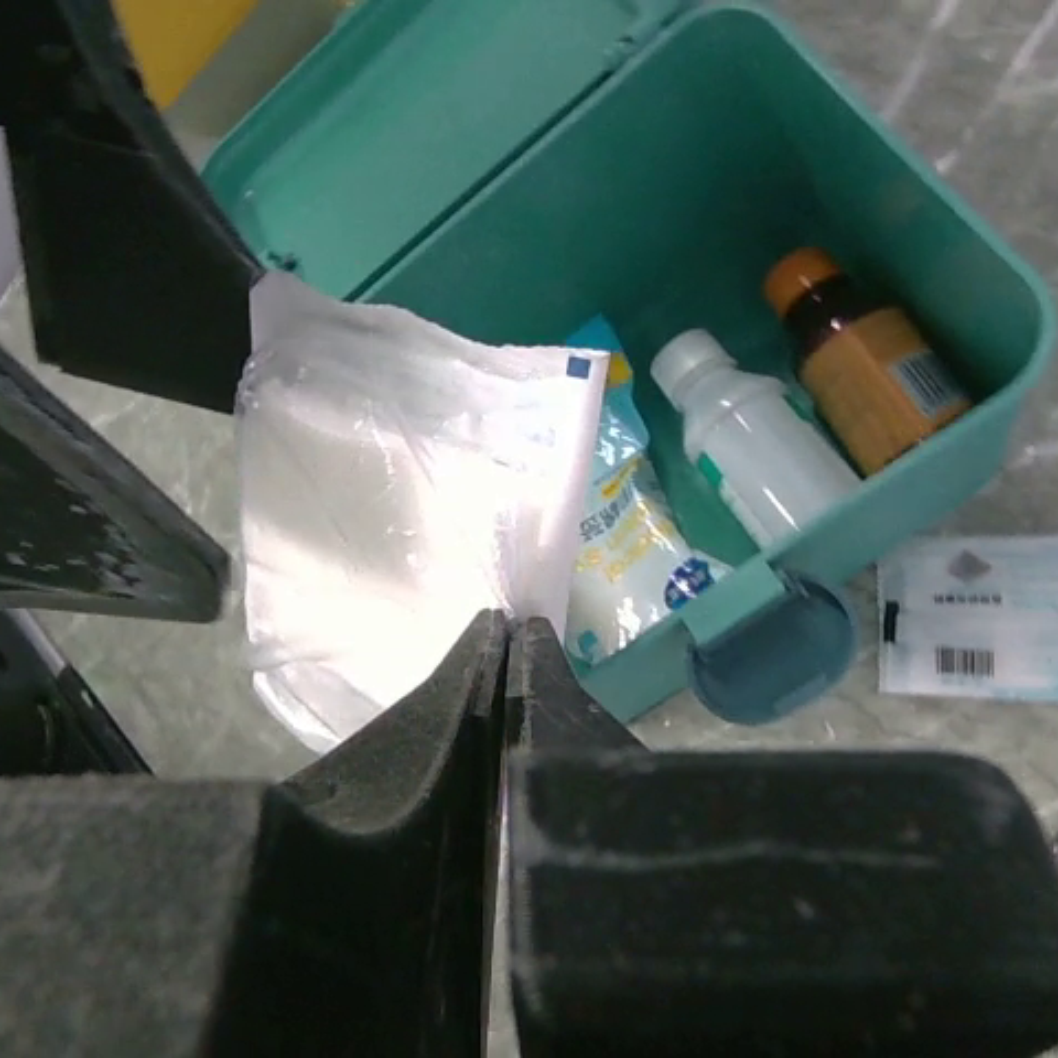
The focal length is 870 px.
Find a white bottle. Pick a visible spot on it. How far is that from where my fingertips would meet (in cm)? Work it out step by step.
Where the fingertips would meet: at (529, 620), depth: about 14.9 cm
White bottle: at (779, 474), depth: about 30.9 cm
Forward = object depth - fingertip depth = 30.9 - 14.9 = 16.0 cm
Right of the fingertips: about 8.6 cm
Down from the fingertips: about -3.4 cm
Total distance = sqrt(forward^2 + right^2 + down^2) = sqrt(16.0^2 + 8.6^2 + (-3.4)^2) = 18.5 cm
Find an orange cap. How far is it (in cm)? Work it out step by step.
Position in the image: (807, 265)
Opposite edges: (768, 297), (826, 253)
Size in the image = sqrt((826 - 768)^2 + (297 - 253)^2) = 73 px
Real size: about 2.6 cm
Depth = focal length * real size / size in the image = 870 * 2.6 / 73 = 31.0 cm
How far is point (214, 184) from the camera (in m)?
0.409
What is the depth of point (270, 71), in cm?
42.2
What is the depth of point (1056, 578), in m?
0.303
